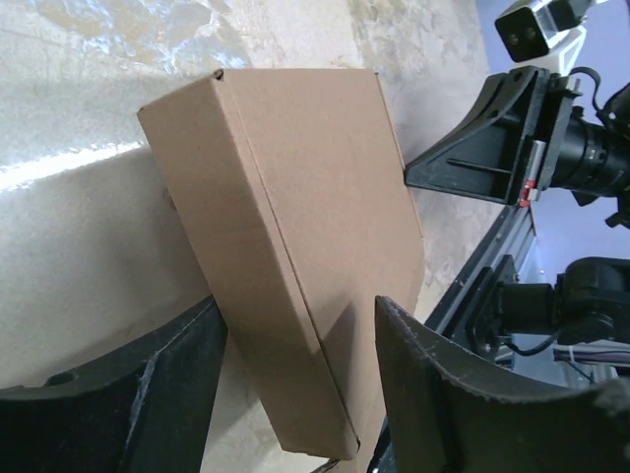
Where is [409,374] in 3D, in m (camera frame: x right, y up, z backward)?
(0.021, -0.032, -0.091)

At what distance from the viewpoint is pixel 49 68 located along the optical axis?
0.142 m

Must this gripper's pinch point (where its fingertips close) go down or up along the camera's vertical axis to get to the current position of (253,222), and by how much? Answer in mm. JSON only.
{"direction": "up", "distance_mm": 30}

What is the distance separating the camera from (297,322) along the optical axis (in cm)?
12.2

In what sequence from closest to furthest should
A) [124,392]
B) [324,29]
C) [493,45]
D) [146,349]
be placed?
[124,392] → [146,349] → [324,29] → [493,45]

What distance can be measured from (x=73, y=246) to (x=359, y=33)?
0.271m

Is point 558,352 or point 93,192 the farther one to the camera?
point 558,352

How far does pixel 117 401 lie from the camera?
0.065 meters

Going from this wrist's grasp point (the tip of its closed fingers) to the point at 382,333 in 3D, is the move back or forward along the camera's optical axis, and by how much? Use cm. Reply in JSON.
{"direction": "back", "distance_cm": 2.3}

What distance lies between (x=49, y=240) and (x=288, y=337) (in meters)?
0.093

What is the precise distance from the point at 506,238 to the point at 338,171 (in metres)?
0.487

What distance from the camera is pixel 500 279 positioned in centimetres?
50.6

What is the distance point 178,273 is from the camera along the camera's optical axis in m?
0.174

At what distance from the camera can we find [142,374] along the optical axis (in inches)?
2.97

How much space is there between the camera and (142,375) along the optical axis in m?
0.075

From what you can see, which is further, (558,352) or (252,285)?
(558,352)

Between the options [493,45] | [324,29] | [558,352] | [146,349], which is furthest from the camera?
[558,352]

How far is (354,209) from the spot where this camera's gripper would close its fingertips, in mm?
58

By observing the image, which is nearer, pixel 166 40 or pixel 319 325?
pixel 319 325

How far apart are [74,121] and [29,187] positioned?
1.22 inches

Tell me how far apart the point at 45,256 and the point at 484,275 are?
464 mm

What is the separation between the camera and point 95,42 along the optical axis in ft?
0.507

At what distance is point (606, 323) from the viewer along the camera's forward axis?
14.95 inches

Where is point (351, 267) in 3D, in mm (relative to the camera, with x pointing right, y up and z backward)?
(13, -12, -169)

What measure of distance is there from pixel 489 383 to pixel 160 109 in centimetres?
10.5

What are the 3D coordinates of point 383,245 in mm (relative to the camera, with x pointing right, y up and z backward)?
(35, -3, -217)

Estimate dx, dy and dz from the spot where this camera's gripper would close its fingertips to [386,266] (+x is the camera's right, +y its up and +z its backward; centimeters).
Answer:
(4.4, 0.9, -6.6)
